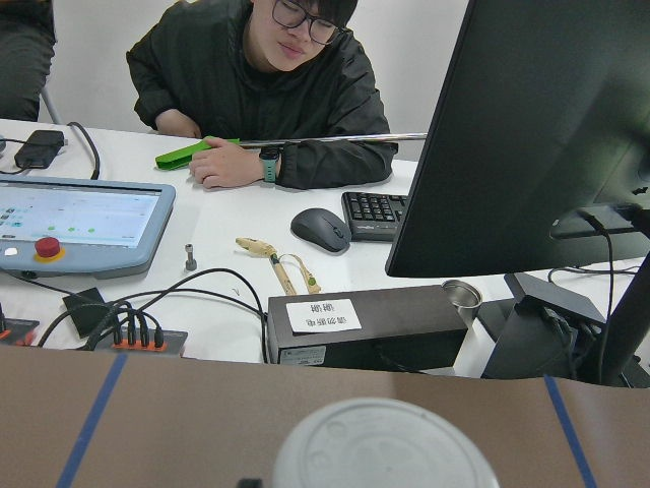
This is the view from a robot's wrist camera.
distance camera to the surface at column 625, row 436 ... 41.4 centimeters
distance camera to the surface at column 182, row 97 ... 98.0 centimeters
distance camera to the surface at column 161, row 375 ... 41.0 centimeters
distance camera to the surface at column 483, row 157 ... 42.3 centimeters
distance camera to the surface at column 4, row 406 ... 37.0 centimeters
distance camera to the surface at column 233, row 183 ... 87.1 centimeters
